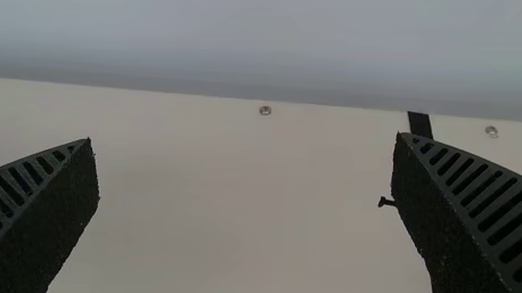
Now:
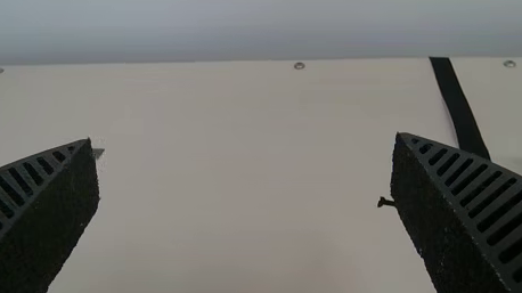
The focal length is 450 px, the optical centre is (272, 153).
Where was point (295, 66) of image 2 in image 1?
[261, 110]
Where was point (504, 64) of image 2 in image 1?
[485, 130]
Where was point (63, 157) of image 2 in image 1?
on the gripper
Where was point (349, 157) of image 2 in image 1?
[315, 264]
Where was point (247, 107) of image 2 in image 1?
[207, 174]
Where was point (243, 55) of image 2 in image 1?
[207, 82]
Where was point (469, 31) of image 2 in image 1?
[456, 84]
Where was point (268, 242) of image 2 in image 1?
out of view
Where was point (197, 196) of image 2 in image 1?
out of view
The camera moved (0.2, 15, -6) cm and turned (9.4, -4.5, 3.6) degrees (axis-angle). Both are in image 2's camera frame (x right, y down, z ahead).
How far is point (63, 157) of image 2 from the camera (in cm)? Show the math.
Match in image 1: it moves with the camera, so can't triangulate
Depth ≈ 10.8 cm
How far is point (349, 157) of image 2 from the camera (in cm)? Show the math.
Match in image 1: (315, 264)
Lens distortion: small
Without the rotation = (315, 264) rotated by (-9.4, 4.5, -3.6) degrees = (364, 344)
Parallax in y = 344 - 157 = 187 px
Pixels from centre = 344 - 153 = 191 px
Depth = (focal length · move down - pixels from centre · move ahead) / parallax = (450 · 15 - 191 · (-6)) / 187 = (6750 - (-1146)) / 187 = 7896 / 187 = 42.2 cm
